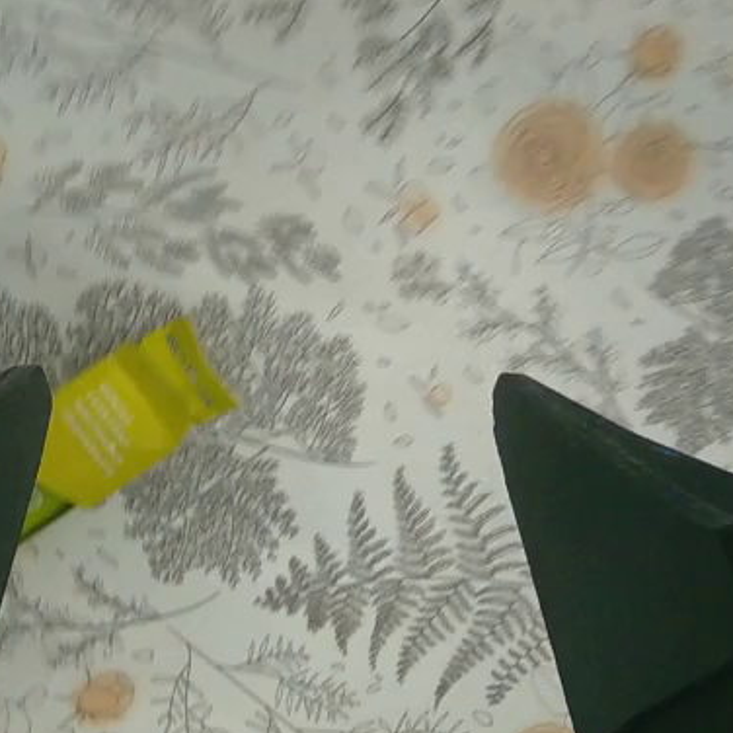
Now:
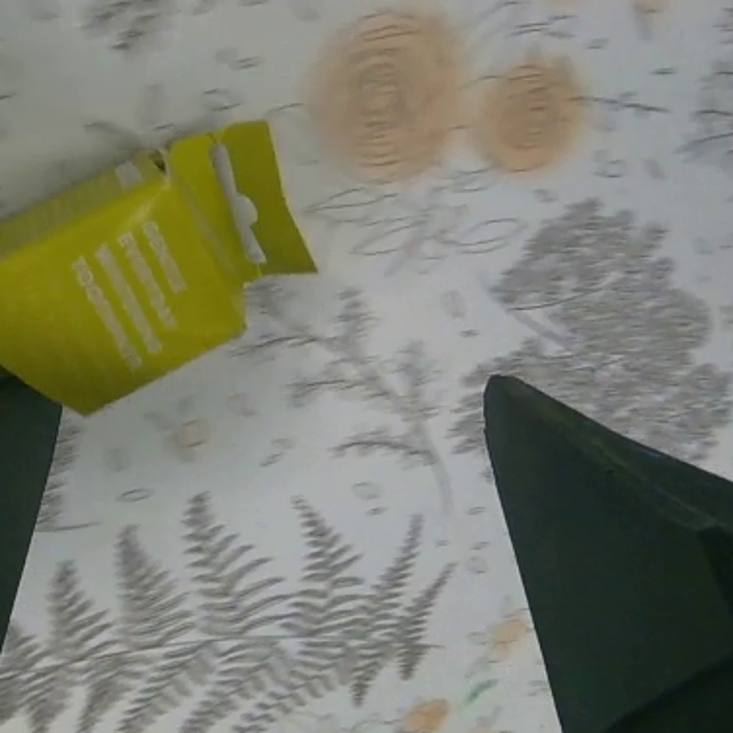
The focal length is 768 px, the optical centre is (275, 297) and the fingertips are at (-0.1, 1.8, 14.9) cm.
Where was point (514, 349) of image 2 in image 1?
[678, 336]
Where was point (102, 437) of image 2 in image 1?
[380, 394]
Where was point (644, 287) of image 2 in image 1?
out of view
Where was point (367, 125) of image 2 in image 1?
[537, 173]
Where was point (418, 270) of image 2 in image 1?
[588, 273]
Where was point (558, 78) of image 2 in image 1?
[668, 133]
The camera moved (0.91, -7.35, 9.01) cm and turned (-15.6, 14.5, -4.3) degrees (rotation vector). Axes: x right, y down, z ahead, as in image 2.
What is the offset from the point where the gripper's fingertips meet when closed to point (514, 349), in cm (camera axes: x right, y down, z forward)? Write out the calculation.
In image 1: (678, 336)
Lens distortion: small
Without the rotation = (678, 336) rotated by (15.6, -14.5, 4.3) degrees = (463, 151)
Disparity in y = 151 - 349 = -198 px
Pixels from centre = 151 - 297 = -146 px
Depth = (focal length × move down - pixels from centre × move ahead) / disparity = (768 × (-7.35) - (-146) × 9.01) / (-198) = (-5644.8 - (-1315.46)) / (-198) = -4329.34 / (-198) = 21.9 cm
Right of the camera = (x - centre x) × depth / focal length = (514 - 275) × 21.9 / 768 = 6.8 cm
Down from the camera = (y - centre y) × depth / focal length = (349 - 297) × 21.9 / 768 = 1.5 cm
Offset = (right, down, depth) - fingertips = (6.8, 1.5, 21.9) - (-0.1, 1.8, 14.9) = (6.9, -0.3, 7.0) cm
Is that point where the fingertips would close? no
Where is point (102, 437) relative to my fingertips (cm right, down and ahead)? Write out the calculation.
In image 1: (380, 394)
Lens distortion: small
Without the rotation = (380, 394) rotated by (15.6, -14.5, 4.3) degrees = (184, 183)
Disparity in y = 183 - 437 = -254 px
Pixels from centre = 183 - 297 = -114 px
Depth = (focal length × move down - pixels from centre × move ahead) / disparity = (768 × (-7.35) - (-114) × 9.01) / (-254) = (-5644.8 - (-1027.14)) / (-254) = -4617.66 / (-254) = 18.2 cm
Right of the camera = (x - centre x) × depth / focal length = (102 - 275) × 18.2 / 768 = -4.1 cm
Down from the camera = (y - centre y) × depth / focal length = (437 - 297) × 18.2 / 768 = 3.3 cm
Offset = (right, down, depth) - fingertips = (-4.1, 3.3, 18.2) - (-0.1, 1.8, 14.9) = (-4.0, 1.5, 3.3) cm
Is that point where the fingertips would close? no
